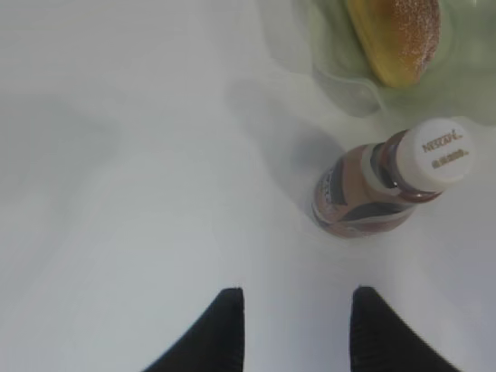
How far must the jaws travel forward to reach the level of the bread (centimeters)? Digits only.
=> 24.5
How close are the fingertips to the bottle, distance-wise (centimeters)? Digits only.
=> 13.0
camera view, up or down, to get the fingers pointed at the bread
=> up
